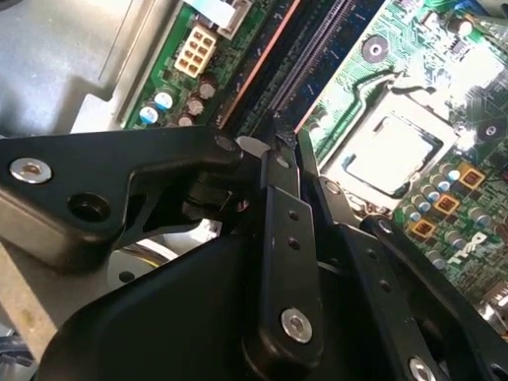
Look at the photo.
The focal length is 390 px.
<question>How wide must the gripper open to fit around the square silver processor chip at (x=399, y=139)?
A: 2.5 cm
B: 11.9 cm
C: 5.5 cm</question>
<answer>C</answer>
